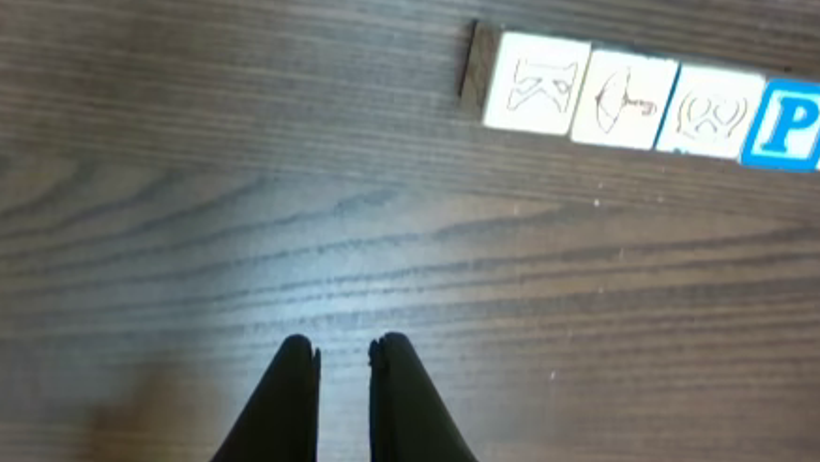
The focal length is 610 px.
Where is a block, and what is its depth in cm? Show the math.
Position in the image: (702, 123)
Edges: (697, 155), (725, 69)
Size in pixels = √((725 − 697)² + (155 − 69)²) = 90 px
Physical size ≈ 2.9 cm
Depth = focal length × physical size / size in pixels = 610 × 2.9 / 90 = 19.7 cm
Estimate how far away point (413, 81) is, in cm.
21.7
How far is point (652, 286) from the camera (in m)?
0.26
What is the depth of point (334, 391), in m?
0.26
